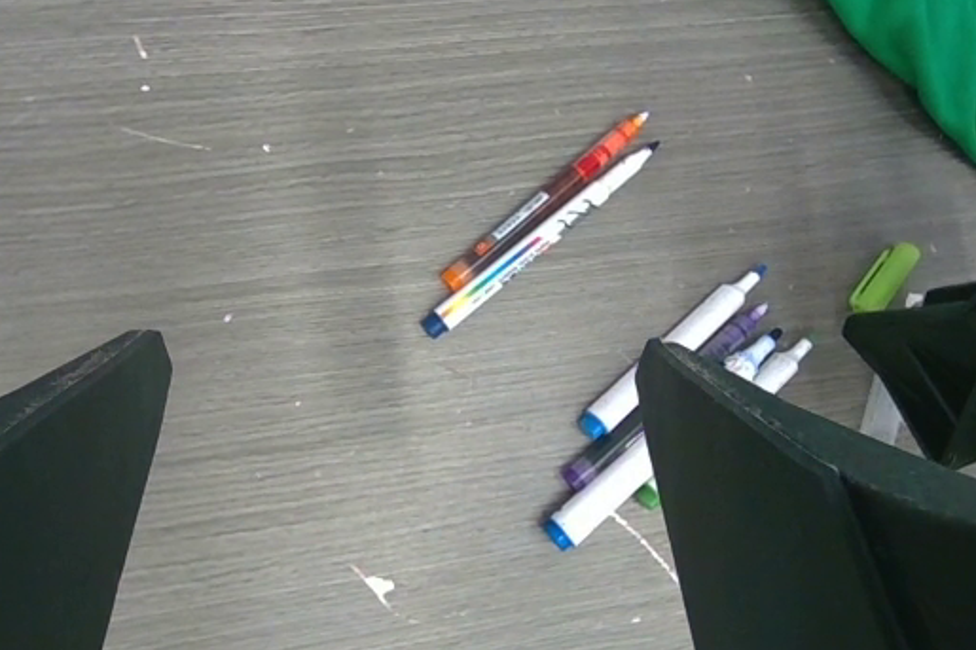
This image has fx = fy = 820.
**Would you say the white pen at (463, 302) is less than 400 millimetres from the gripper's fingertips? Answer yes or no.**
yes

